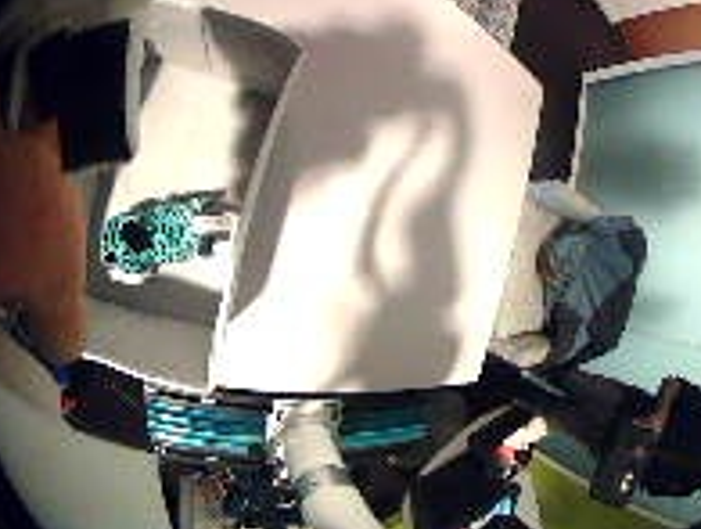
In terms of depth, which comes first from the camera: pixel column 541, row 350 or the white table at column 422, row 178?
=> the white table at column 422, row 178
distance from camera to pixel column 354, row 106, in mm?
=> approximately 386 millimeters
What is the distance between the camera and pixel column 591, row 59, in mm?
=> approximately 1699 millimeters
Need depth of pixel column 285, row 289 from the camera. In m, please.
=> approximately 0.408 meters
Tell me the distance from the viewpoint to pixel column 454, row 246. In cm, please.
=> approximately 49.3 centimeters
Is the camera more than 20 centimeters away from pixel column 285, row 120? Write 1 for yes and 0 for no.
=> 1
